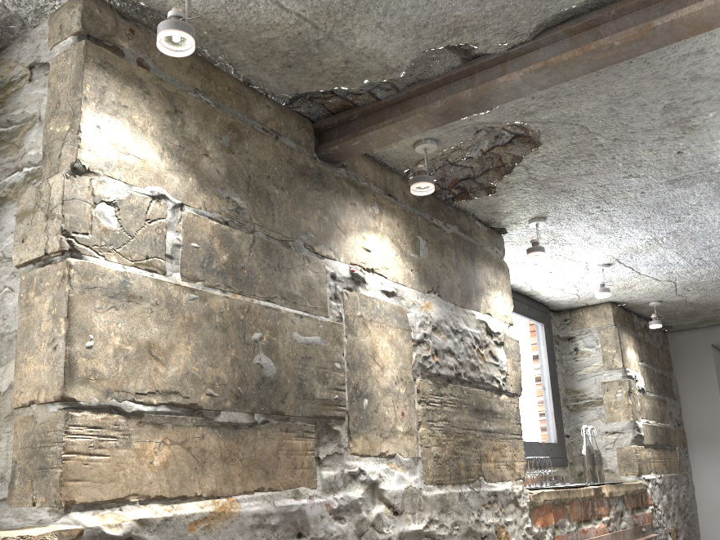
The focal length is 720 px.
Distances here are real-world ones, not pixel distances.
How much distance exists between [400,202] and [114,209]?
1.17 meters

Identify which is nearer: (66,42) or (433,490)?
(66,42)

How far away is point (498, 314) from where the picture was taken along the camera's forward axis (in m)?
2.93

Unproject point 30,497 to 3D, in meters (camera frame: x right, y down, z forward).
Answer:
(-0.59, 0.41, 1.29)

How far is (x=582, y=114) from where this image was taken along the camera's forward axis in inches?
84.9

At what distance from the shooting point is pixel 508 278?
3.10 m

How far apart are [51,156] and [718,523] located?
5.15 meters

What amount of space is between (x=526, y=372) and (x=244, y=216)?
2683 mm

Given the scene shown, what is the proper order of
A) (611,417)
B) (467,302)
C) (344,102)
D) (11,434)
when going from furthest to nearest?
(611,417) > (467,302) > (344,102) > (11,434)

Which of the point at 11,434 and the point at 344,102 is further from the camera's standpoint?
the point at 344,102

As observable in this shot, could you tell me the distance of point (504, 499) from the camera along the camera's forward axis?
262cm

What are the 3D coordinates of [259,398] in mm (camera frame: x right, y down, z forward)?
(-234, 299, 1687)

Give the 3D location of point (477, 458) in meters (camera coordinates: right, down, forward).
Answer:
(0.41, 0.66, 2.53)

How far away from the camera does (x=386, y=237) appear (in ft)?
7.63

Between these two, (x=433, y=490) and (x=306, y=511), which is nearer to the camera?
(x=306, y=511)

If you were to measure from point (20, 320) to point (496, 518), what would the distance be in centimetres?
179

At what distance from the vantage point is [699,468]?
517cm

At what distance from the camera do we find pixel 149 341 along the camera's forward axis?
1462mm

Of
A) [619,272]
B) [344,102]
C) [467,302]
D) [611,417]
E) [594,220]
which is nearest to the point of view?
[344,102]

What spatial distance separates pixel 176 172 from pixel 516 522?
1.84 m

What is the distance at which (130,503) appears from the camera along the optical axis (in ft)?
4.46

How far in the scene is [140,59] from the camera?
1.61 meters

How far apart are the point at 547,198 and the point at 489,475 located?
106 centimetres
